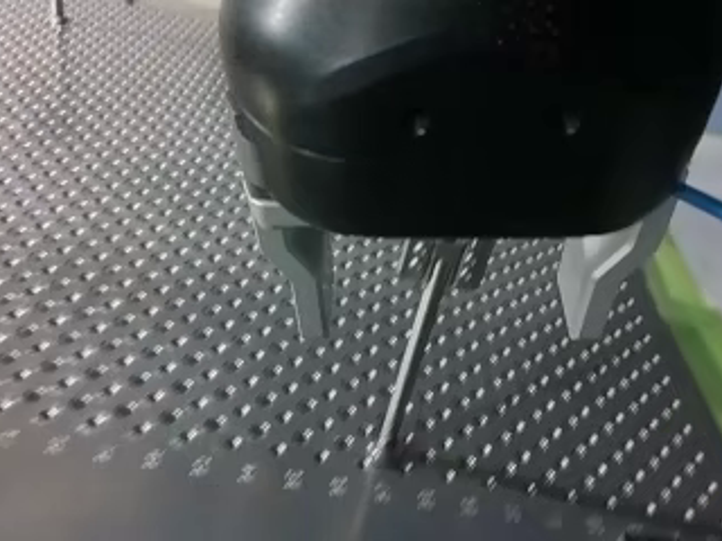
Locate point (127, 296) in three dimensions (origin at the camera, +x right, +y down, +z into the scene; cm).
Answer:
(-12.7, 1.4, 38.2)

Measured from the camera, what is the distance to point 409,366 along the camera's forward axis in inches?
11.34

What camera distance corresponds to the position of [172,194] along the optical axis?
47.5 cm

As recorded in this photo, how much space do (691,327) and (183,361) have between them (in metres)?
0.336

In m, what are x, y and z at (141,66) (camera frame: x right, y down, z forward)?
(-0.200, -0.186, 0.647)

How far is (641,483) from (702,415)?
8.0cm

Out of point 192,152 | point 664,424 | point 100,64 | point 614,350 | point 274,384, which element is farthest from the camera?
point 100,64

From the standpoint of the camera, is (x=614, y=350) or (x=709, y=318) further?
(x=709, y=318)

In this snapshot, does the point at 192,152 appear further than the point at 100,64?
No

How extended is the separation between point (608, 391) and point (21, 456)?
301mm

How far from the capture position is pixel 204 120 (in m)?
0.581

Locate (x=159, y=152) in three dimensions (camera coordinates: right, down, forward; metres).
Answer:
(-0.149, -0.088, 0.521)

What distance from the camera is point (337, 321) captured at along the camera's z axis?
40.0 cm

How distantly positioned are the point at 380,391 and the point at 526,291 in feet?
0.497

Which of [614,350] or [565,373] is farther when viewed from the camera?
[614,350]

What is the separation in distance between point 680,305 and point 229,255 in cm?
31.8

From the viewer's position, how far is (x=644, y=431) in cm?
36.7

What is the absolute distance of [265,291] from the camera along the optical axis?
15.98 inches

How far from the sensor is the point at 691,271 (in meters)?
0.530

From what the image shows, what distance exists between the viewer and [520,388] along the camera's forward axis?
0.378 meters

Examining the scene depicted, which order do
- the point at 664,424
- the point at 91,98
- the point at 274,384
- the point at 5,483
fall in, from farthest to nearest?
1. the point at 91,98
2. the point at 664,424
3. the point at 274,384
4. the point at 5,483

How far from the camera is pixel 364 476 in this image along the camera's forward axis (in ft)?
1.012

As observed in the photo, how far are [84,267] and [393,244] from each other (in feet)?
0.642
